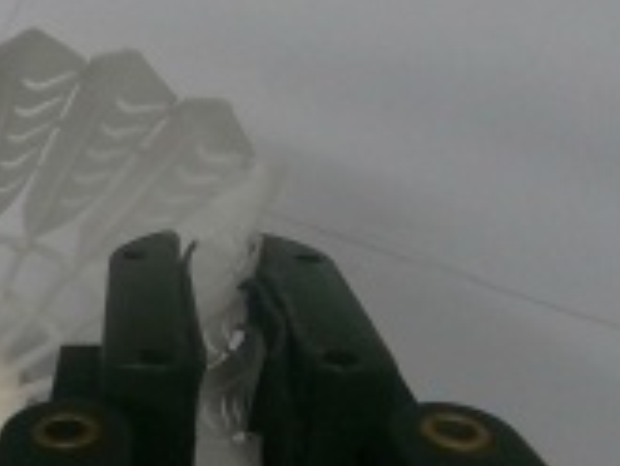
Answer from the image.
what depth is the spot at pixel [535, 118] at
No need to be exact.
The spot at pixel [535, 118] lies at roughly 17 centimeters from the camera.
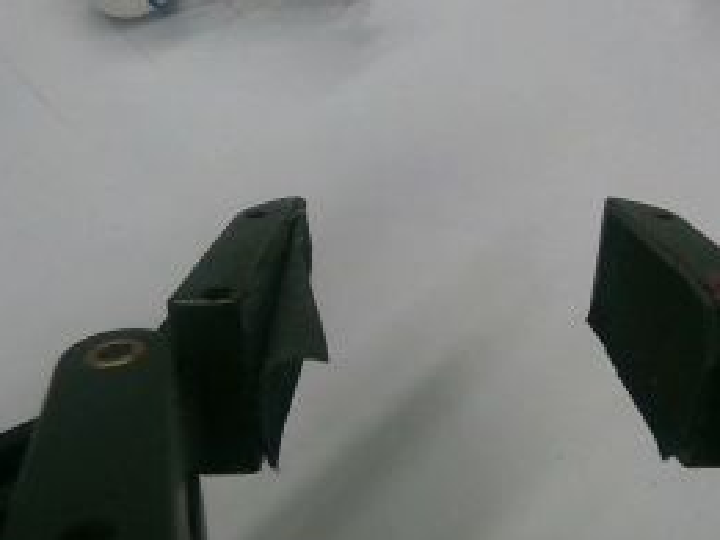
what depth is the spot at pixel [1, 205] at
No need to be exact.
The spot at pixel [1, 205] lies at roughly 16 centimeters from the camera.
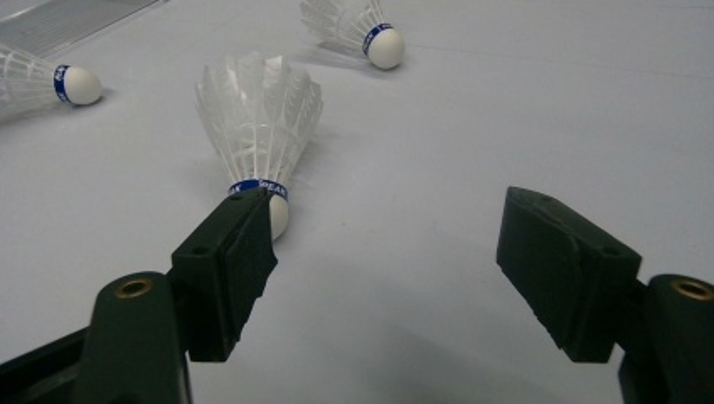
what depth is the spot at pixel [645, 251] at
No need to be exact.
The spot at pixel [645, 251] lies at roughly 14 centimeters from the camera.
